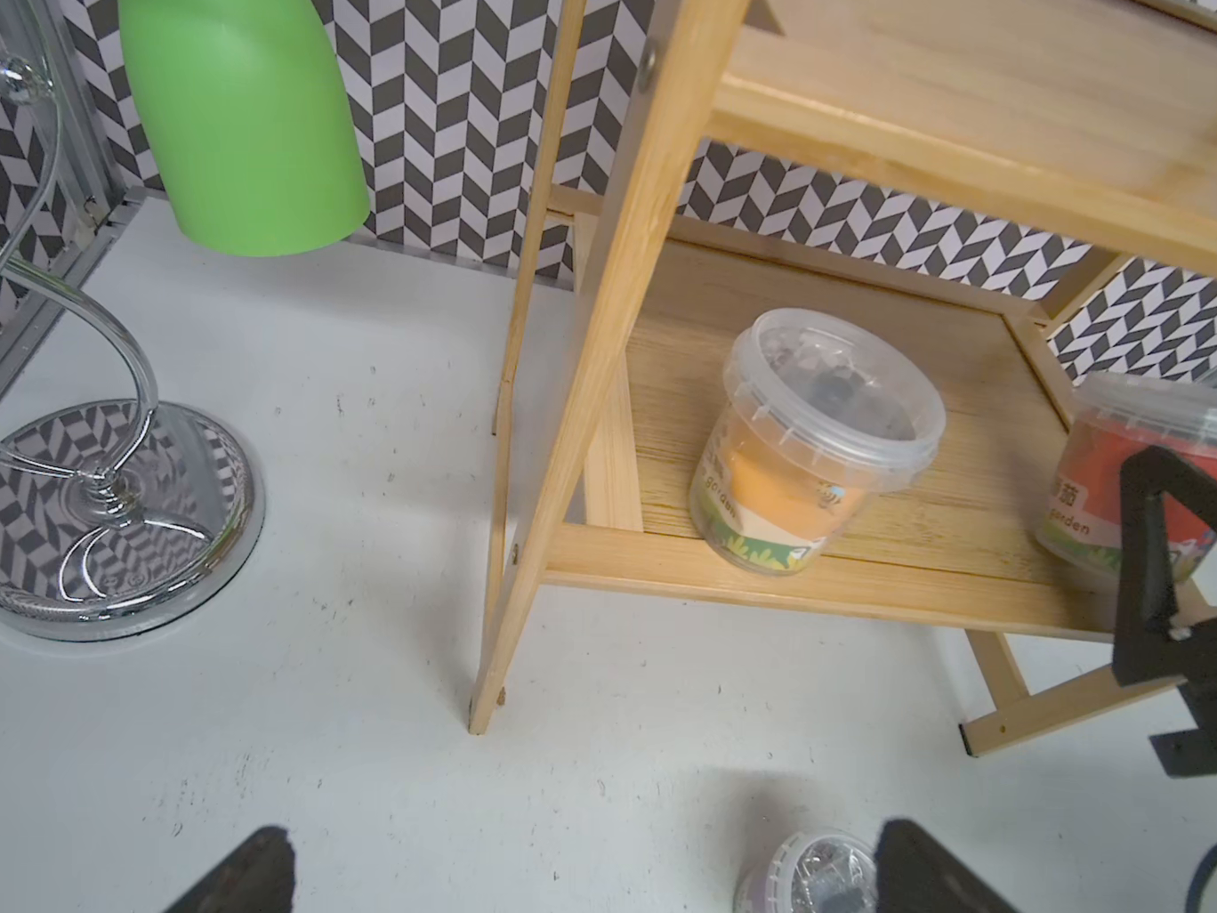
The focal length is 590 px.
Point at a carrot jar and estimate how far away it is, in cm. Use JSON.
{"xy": [827, 430], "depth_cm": 16.9}
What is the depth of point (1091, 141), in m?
0.123
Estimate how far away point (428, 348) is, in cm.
49.3
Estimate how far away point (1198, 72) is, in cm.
19.4
